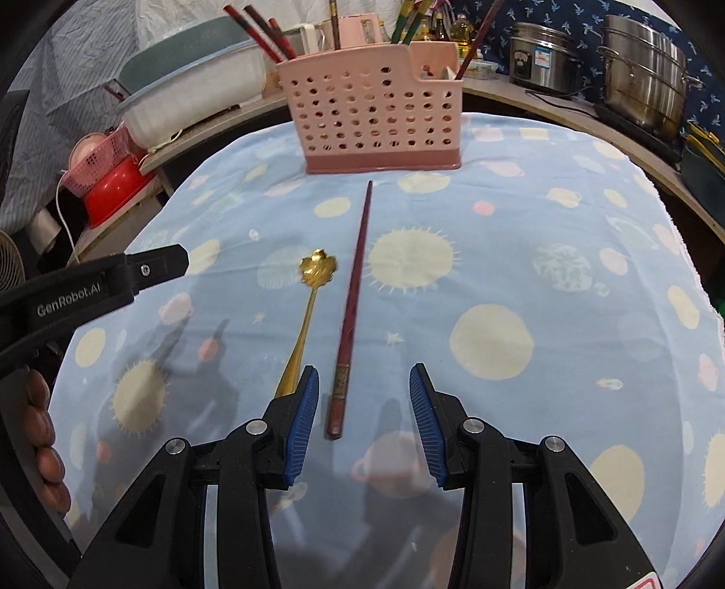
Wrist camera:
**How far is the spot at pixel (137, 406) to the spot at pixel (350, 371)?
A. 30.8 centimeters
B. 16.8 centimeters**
B. 16.8 centimeters

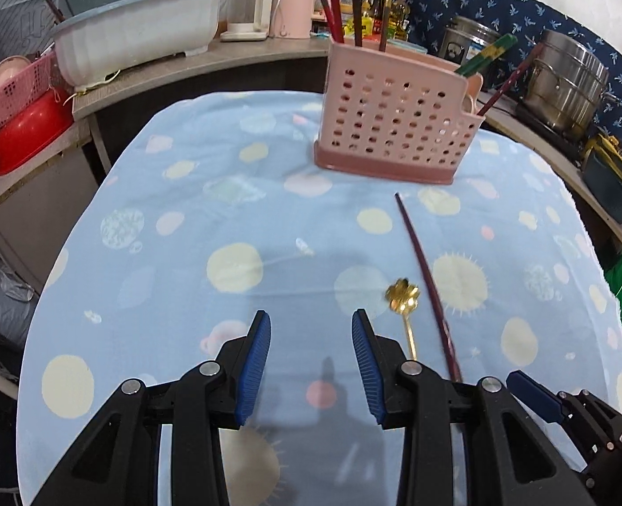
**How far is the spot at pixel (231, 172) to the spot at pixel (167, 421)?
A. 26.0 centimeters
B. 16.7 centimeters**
A. 26.0 centimeters

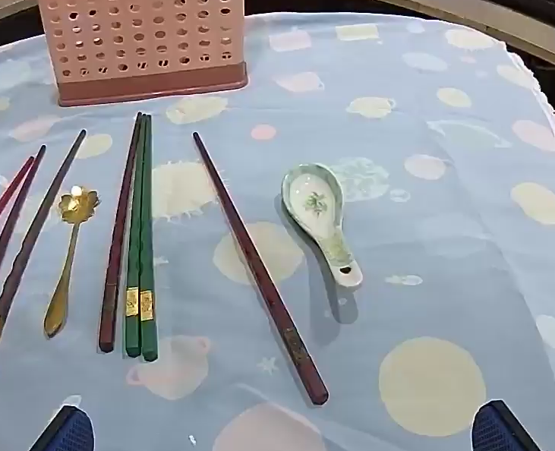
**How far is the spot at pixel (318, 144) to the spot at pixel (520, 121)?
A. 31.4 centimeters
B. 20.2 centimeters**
B. 20.2 centimeters

